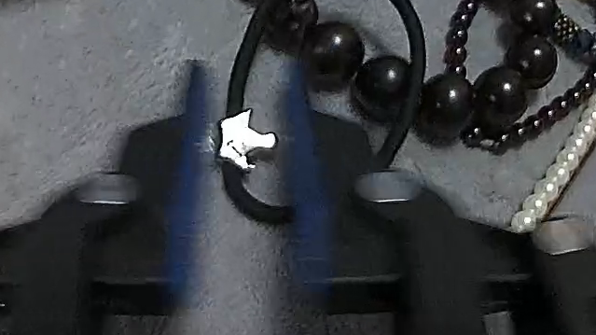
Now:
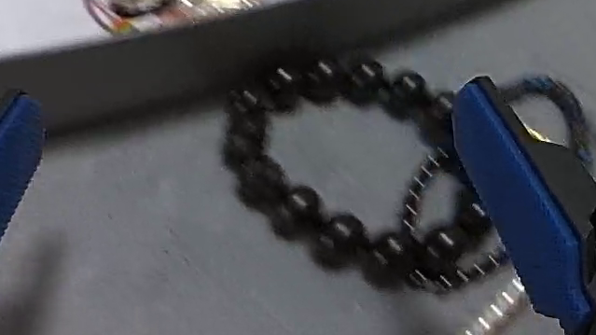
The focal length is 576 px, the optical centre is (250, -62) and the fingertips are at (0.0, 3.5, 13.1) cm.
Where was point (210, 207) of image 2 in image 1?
[228, 52]
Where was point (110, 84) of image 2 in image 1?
out of view
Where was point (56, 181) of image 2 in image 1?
[38, 34]
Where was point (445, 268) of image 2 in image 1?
[502, 118]
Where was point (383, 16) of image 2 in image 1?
out of view
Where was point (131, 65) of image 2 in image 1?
out of view
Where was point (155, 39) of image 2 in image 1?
out of view
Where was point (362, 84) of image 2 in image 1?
out of view
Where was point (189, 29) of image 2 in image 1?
out of view
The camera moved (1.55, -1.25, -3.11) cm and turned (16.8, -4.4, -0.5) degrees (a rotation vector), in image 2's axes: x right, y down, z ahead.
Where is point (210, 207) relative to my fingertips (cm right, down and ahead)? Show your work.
Same point in image 1: (228, 52)
Lens distortion: significant, but it mostly cancels in the depth
With the camera's turn undone = (228, 52) rotated by (-16.8, 4.4, 0.5) degrees = (271, 244)
Shift in x = 271 - 210 = 61 px
Pixels from centre = 271 - 250 = 21 px
Depth = (focal length * move right - pixels from centre * move ahead) / shift = (576 * 1.55 - 21 * (-3.11)) / 61 = (892.8 - (-65.31)) / 61 = 958.11 / 61 = 15.7 cm
Right of the camera: about -1.2 cm
Down from the camera: about 8.0 cm
Offset = (right, down, depth) - fingertips = (-1.2, 8.0, 15.7) - (0.0, 3.5, 13.1) = (-1.2, 4.5, 2.6) cm
Between the fingers? no
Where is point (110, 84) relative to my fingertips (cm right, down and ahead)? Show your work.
Same point in image 1: out of view, so can't triangulate
Depth by eye: about 16.0 cm
Right of the camera: about -4.1 cm
Down from the camera: about 4.3 cm
Offset = (right, down, depth) - fingertips = (-4.1, 4.3, 16.0) - (0.0, 3.5, 13.1) = (-4.1, 0.8, 2.9) cm
Between the fingers? no
